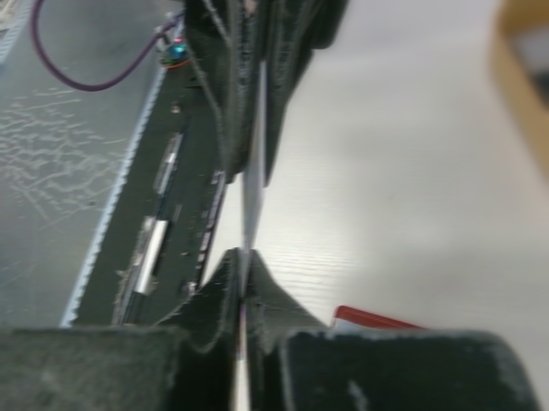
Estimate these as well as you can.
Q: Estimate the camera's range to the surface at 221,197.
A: 14.2 inches
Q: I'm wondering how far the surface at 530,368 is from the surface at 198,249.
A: 9.6 inches
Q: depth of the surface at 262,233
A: 13.0 inches
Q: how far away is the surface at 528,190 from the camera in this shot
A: 11.2 inches
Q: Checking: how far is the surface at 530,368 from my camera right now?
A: 9.3 inches
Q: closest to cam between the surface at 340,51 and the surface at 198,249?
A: the surface at 198,249
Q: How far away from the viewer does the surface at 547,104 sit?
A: 10.6 inches
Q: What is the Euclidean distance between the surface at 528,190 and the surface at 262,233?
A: 7.6 inches
